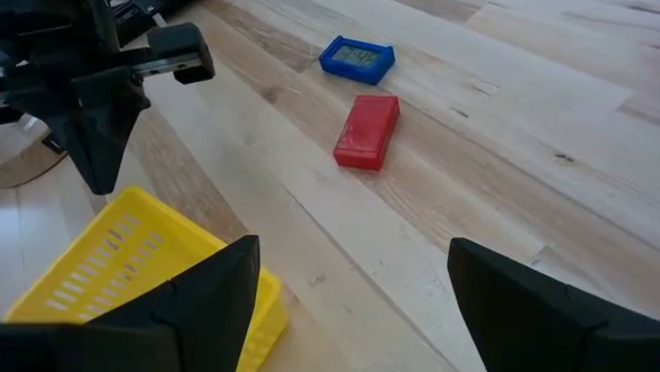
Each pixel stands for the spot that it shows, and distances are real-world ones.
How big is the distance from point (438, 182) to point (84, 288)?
0.258 metres

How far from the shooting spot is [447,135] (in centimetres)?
27.7

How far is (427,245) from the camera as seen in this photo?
234 mm

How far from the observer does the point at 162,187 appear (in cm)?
33.1

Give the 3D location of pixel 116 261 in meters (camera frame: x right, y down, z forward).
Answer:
(-0.156, 0.055, 0.260)

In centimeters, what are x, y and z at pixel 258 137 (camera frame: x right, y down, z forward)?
(-6.5, -4.4, 33.2)

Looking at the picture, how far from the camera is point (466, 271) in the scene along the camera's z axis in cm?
9.6

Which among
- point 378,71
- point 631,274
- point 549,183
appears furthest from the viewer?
point 378,71

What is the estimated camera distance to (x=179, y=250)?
28.0 centimetres

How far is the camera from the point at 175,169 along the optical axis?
33.9 centimetres

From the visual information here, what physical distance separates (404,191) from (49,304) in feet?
0.822

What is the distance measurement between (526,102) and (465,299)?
0.228 meters

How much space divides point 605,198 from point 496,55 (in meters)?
0.148

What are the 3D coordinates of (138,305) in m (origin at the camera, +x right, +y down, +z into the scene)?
(-0.034, 0.021, 0.064)

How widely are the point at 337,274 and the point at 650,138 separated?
0.216m

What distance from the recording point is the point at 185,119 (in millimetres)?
377

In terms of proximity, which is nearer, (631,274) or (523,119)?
(631,274)

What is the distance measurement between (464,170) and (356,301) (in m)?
0.117

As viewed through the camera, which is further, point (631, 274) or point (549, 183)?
point (549, 183)

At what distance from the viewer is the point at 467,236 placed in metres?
0.231

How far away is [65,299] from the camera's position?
0.786 ft

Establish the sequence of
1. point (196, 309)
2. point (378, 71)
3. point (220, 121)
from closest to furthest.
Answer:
point (196, 309), point (378, 71), point (220, 121)

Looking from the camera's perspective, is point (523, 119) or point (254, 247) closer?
point (254, 247)
